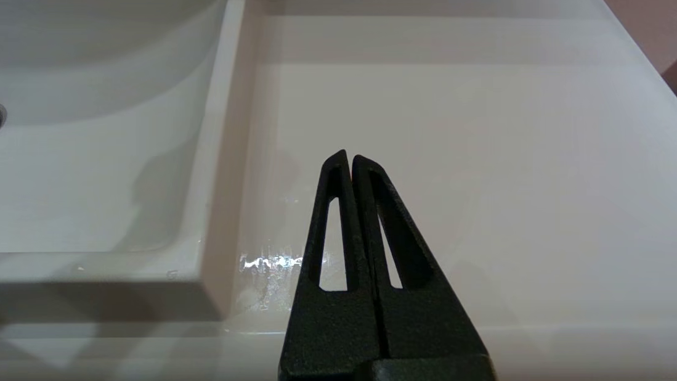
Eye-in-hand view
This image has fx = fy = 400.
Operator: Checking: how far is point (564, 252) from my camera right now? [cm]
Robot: It's 26.2 centimeters away.
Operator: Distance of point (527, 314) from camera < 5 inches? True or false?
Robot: False.
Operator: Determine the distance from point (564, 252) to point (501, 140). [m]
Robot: Best guess: 0.096 meters.
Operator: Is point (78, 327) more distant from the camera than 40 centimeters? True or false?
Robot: False.
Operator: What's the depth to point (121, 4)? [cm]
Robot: It's about 38.3 centimeters away.
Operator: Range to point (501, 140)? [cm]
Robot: Roughly 31.3 centimeters from the viewpoint.
